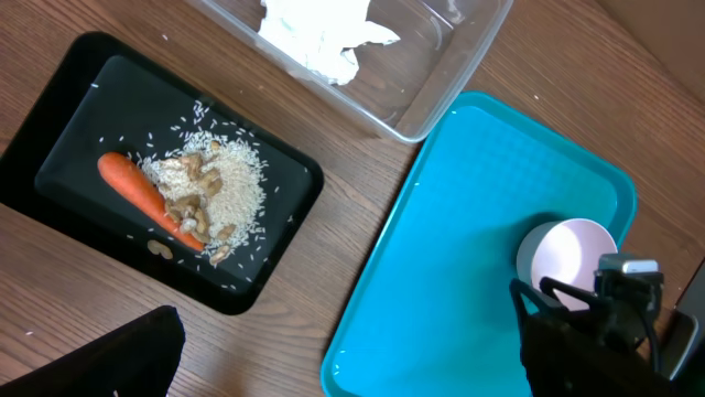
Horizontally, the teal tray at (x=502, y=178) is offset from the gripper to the right.
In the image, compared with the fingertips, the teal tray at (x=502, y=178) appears higher.
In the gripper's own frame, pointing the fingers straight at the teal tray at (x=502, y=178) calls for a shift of 0.187 metres to the right and 0.102 metres down.
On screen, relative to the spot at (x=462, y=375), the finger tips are higher.
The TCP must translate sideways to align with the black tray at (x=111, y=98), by 0.254 metres to the left.
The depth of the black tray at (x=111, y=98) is 0.369 metres.
